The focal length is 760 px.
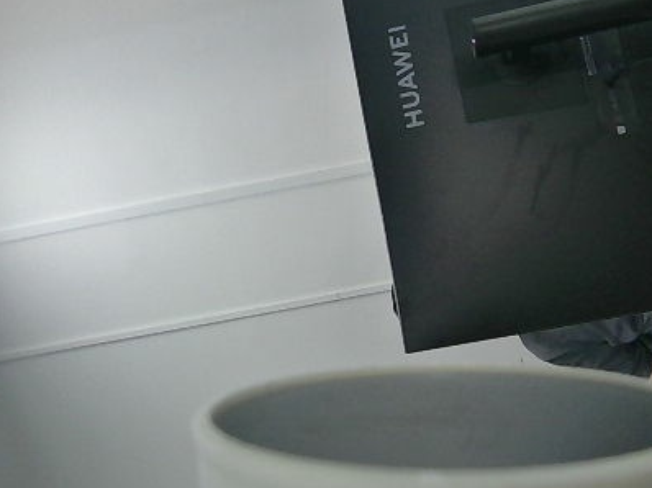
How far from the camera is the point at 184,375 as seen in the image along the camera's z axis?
2762 mm

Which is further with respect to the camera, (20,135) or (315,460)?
(20,135)

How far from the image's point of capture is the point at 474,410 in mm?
156

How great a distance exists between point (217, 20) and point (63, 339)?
1227mm

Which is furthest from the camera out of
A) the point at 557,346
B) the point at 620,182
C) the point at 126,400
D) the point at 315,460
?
the point at 126,400

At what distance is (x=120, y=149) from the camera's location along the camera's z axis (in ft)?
8.464

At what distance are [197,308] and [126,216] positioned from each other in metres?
0.394

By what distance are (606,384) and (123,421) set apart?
9.292 feet

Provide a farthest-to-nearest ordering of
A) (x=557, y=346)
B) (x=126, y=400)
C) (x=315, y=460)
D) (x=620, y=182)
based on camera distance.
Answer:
1. (x=126, y=400)
2. (x=557, y=346)
3. (x=620, y=182)
4. (x=315, y=460)

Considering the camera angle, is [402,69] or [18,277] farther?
[18,277]

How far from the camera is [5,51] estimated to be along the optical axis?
2.524 m

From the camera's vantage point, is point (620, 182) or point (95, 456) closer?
point (620, 182)

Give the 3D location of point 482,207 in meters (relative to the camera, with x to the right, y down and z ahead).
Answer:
(0.150, -0.035, 0.718)

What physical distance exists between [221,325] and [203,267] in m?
0.217

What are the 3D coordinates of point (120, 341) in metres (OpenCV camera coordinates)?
(-0.722, 0.345, 2.736)

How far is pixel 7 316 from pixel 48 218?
388 millimetres

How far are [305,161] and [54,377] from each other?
1.186m

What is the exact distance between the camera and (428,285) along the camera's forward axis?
717 mm

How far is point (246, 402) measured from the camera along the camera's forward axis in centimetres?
14.2

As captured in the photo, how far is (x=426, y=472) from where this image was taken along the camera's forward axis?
0.498 feet

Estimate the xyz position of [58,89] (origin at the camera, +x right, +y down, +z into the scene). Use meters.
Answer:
(-0.867, -0.503, 2.546)

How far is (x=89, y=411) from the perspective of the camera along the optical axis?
9.193 feet

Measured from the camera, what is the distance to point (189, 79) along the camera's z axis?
2.522 m
